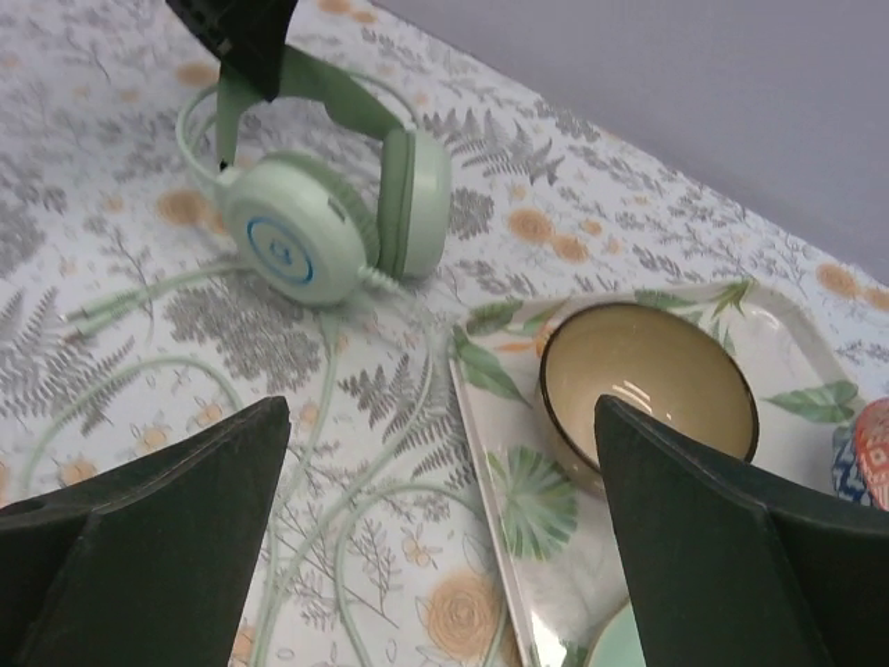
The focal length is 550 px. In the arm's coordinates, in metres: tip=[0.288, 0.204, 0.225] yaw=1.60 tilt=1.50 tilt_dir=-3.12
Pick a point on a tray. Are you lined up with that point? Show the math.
Tray: at (550, 528)
Where the gripper would land if lowered straight down: (400, 577)
Gap right in the picture ≈ 0.090 m
Gap up in the picture ≈ 0.029 m
Picture right, in the arm's axes = (cos(yaw), sin(yaw)) = (cos(1.60), sin(1.60)) = (-0.029, 1.000)
Picture up, in the arm's axes = (-sin(yaw), cos(yaw)) = (-1.000, -0.029)
Move = gap right × picture right + gap up × picture up = 0.090 × (-0.029, 1.000) + 0.029 × (-1.000, -0.029) = (-0.032, 0.089) m
Target = tip + move = (0.288, 0.204) + (-0.032, 0.089) = (0.256, 0.293) m
Length of the move = √((-0.032)² + 0.089²) = 0.095 m
Lined up (within 0.02 m)? 0.095 ≥ 0.02, so no
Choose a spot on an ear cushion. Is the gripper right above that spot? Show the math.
Ear cushion: at (396, 179)
Where the gripper would land if lowered straight down: (400, 577)
Gap right in the picture ≈ -0.020 m
Gap up in the picture ≈ 0.220 m
Picture right, in the arm's axes = (cos(yaw), sin(yaw)) = (cos(1.60), sin(1.60)) = (-0.029, 1.000)
Picture up, in the arm's axes = (-sin(yaw), cos(yaw)) = (-1.000, -0.029)
Move = gap right × picture right + gap up × picture up = -0.020 × (-0.029, 1.000) + 0.220 × (-1.000, -0.029) = (-0.219, -0.026) m
Target = tip + move = (0.288, 0.204) + (-0.219, -0.026) = (0.069, 0.178) m
Length of the move = √((-0.219)² + (-0.026)²) = 0.221 m
Lined up (within 0.02 m)? 0.221 ≥ 0.02, so no
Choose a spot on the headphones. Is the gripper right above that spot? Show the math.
Headphones: at (300, 225)
Where the gripper would land if lowered straight down: (400, 577)
Gap right in the picture ≈ -0.072 m
Gap up in the picture ≈ 0.165 m
Picture right, in the arm's axes = (cos(yaw), sin(yaw)) = (cos(1.60), sin(1.60)) = (-0.029, 1.000)
Picture up, in the arm's axes = (-sin(yaw), cos(yaw)) = (-1.000, -0.029)
Move = gap right × picture right + gap up × picture up = -0.072 × (-0.029, 1.000) + 0.165 × (-1.000, -0.029) = (-0.163, -0.077) m
Target = tip + move = (0.288, 0.204) + (-0.163, -0.077) = (0.125, 0.127) m
Length of the move = √((-0.163)² + (-0.077)²) = 0.180 m
Lined up (within 0.02 m)? 0.180 ≥ 0.02, so no
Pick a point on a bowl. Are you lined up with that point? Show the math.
Bowl: at (636, 353)
Where the gripper would land if lowered straight down: (400, 577)
Gap right in the picture ≈ 0.148 m
Gap up in the picture ≈ 0.134 m
Picture right, in the arm's axes = (cos(yaw), sin(yaw)) = (cos(1.60), sin(1.60)) = (-0.029, 1.000)
Picture up, in the arm's axes = (-sin(yaw), cos(yaw)) = (-1.000, -0.029)
Move = gap right × picture right + gap up × picture up = 0.148 × (-0.029, 1.000) + 0.134 × (-1.000, -0.029) = (-0.138, 0.144) m
Target = tip + move = (0.288, 0.204) + (-0.138, 0.144) = (0.150, 0.348) m
Length of the move = √((-0.138)² + 0.144²) = 0.199 m
Lined up (within 0.02 m)? 0.199 ≥ 0.02, so no
